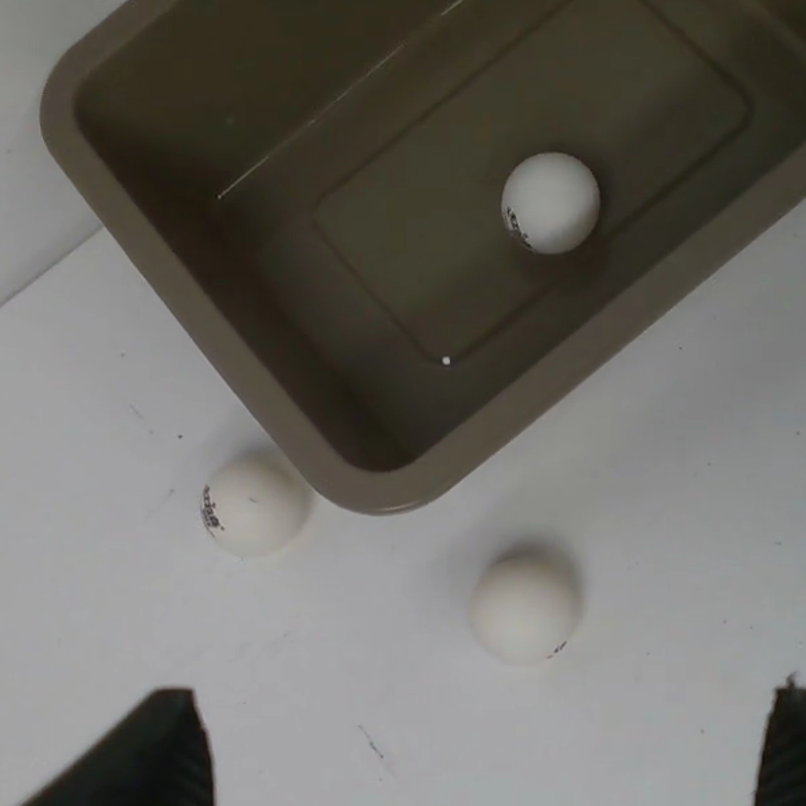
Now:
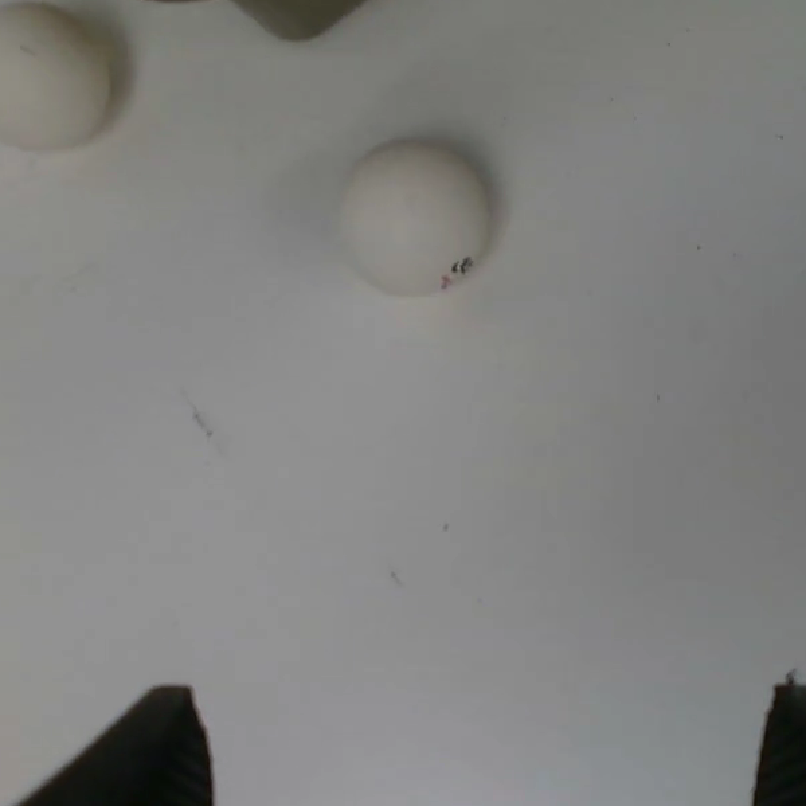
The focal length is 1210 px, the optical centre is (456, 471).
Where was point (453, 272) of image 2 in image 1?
[555, 651]
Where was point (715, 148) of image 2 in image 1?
[733, 554]
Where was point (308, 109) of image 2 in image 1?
[443, 524]
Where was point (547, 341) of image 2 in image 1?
[621, 697]
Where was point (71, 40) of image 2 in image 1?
[284, 494]
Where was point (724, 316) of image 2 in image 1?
[746, 679]
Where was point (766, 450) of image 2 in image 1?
hidden
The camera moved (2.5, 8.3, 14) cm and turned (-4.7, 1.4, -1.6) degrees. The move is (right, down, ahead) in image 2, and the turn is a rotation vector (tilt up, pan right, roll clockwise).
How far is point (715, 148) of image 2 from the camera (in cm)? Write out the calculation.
In image 1: (733, 554)
Lens distortion: small
Corrected for the turn = (733, 554) rotated by (4.7, -1.4, 1.6) degrees = (700, 462)
Disparity in y = 462 - 148 = 314 px
Pixels from centre = 462 - 471 = -9 px
Depth = (focal length * move down - pixels from centre * move ahead) / disparity = (1210 * 8.3 - (-9) * 14) / 314 = (10043 - (-126)) / 314 = 10169 / 314 = 32.4 cm
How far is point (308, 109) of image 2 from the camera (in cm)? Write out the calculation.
In image 1: (443, 524)
Lens distortion: small
Corrected for the turn = (443, 524) rotated by (4.7, -1.4, 1.6) degrees = (413, 424)
Disparity in y = 424 - 109 = 315 px
Pixels from centre = 424 - 471 = -47 px
Depth = (focal length * move down - pixels from centre * move ahead) / disparity = (1210 * 8.3 - (-47) * 14) / 315 = (10043 - (-658)) / 315 = 10701 / 315 = 34.0 cm
